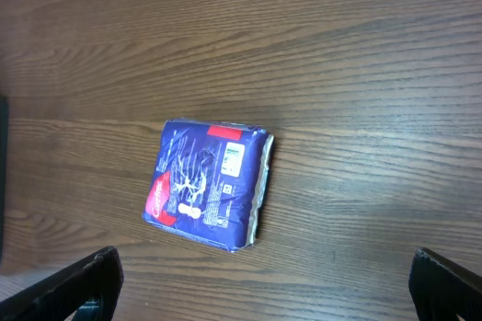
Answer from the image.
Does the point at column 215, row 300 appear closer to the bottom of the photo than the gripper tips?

yes

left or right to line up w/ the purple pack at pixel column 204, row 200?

left

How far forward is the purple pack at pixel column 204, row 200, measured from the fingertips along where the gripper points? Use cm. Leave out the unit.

18.4

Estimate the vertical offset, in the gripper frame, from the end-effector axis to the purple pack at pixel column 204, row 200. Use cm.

9.8 down

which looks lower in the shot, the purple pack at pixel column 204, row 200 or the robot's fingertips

the robot's fingertips

